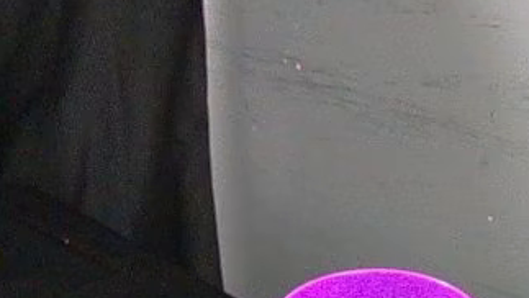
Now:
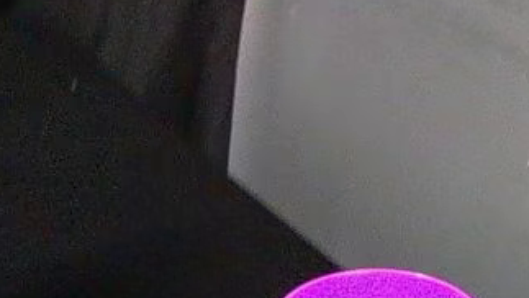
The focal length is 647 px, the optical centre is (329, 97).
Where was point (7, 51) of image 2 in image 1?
out of view
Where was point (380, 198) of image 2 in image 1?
hidden
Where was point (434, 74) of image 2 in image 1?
[390, 159]
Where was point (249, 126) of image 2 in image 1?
[236, 242]
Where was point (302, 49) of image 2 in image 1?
[269, 161]
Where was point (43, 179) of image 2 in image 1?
out of view
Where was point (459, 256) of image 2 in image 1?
out of view
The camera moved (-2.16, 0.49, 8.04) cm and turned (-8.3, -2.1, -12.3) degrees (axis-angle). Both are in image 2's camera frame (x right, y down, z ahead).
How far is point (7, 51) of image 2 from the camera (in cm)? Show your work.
Match in image 1: out of view, so can't triangulate
Estimated depth ≈ 72.9 cm
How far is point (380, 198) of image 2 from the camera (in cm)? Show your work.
Match in image 1: hidden, so can't triangulate
Estimated depth ≈ 87.5 cm
